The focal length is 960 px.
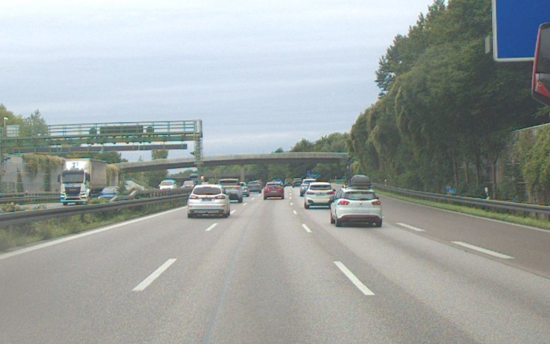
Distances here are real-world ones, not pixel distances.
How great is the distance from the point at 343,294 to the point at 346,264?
4.98 m

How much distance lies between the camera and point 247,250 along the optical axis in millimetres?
22619

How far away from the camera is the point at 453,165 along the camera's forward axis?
7241 centimetres

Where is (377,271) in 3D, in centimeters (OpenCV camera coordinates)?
(186, 172, 1748)

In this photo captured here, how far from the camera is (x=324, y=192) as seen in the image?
2236 inches

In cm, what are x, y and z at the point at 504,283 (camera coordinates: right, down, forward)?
(366, 170, 1540)

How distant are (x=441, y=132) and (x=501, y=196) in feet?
50.5

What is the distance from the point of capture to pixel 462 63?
181 feet

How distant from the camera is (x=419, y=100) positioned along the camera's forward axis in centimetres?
6852

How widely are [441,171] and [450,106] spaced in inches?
505

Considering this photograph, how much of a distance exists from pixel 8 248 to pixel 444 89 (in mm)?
38875

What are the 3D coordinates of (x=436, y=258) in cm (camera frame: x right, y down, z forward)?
(341, 174, 2025)

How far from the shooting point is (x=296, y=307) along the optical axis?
12232 mm

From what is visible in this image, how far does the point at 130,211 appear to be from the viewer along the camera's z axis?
43.7 meters

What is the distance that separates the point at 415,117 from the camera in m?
74.9

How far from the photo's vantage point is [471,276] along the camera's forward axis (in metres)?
16.6
